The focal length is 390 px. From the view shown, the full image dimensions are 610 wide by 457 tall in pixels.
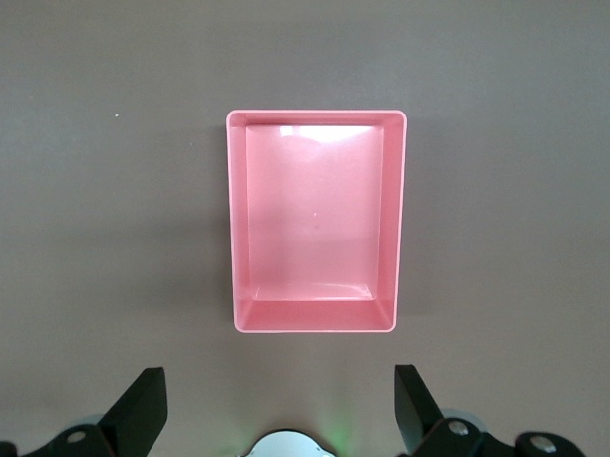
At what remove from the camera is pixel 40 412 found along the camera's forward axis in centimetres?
72.2

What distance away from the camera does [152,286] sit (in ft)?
2.187

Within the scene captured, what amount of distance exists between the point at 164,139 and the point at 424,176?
1.378 feet

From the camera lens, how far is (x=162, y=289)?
2.191 ft

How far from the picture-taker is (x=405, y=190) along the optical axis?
630 mm

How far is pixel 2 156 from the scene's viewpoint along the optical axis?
0.620 metres

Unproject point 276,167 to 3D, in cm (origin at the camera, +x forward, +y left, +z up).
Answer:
(62.3, 4.6, 9.8)

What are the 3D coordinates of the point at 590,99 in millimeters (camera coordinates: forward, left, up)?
(598, -447, 203)

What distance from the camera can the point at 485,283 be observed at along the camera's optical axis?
2.177 feet

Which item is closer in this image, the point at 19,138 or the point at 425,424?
the point at 425,424

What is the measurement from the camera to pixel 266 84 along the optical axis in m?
0.596

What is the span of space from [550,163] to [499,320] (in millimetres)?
279

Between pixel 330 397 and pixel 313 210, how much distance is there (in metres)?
0.354

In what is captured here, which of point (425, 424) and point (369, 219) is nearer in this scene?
point (425, 424)

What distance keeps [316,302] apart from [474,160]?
1.147ft

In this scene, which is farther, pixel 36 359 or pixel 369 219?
pixel 36 359

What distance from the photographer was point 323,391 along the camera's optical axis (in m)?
0.709

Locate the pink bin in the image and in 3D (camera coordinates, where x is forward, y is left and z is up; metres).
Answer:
(313, 316), at (0.617, -0.014, -0.140)
